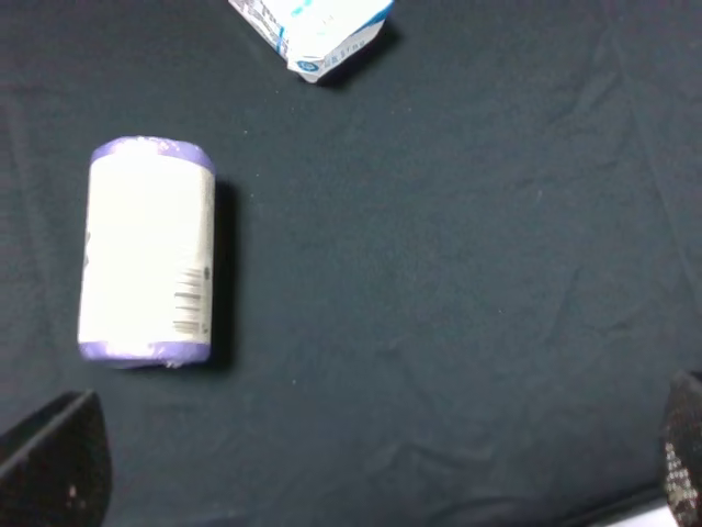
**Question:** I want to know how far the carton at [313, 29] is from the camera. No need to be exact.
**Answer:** 39 cm.

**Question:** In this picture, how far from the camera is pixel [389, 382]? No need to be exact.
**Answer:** 41 cm.

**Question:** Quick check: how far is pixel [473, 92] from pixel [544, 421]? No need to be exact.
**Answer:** 22 cm.

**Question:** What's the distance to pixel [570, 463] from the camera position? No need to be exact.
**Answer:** 42 cm.

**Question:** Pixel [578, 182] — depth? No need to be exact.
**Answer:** 46 cm.

